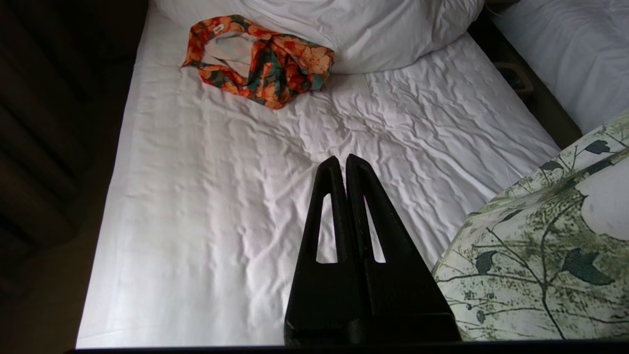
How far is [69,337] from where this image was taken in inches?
40.94

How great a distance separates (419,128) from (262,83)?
0.450 m

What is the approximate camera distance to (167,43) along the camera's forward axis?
1021mm

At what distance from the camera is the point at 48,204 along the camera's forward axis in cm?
110.1

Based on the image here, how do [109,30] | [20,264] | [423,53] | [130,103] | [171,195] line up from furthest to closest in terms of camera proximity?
[109,30] → [20,264] → [423,53] → [130,103] → [171,195]

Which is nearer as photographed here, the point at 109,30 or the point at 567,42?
the point at 567,42

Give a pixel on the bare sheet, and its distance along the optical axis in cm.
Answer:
[221,197], 71.4 cm

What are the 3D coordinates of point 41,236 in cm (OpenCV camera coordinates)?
(-99.7, 20.2, 114.0)

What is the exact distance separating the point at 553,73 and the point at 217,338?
63.63 inches

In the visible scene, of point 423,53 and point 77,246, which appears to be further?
point 77,246

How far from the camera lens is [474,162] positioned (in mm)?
804

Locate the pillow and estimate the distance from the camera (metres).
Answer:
[373,29], 0.913 metres

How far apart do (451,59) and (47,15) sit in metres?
1.674

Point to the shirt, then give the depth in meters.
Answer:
(282, 66), 0.853 meters

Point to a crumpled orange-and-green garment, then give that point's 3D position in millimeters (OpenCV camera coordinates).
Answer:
(260,59), at (-147, -330, 855)

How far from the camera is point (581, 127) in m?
1.237

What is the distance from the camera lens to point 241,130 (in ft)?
2.746

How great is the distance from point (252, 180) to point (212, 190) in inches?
3.68

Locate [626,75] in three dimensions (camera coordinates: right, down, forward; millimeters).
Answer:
(1082, -366, 1088)

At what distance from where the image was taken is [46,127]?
1.228 metres

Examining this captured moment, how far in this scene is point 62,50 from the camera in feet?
4.638
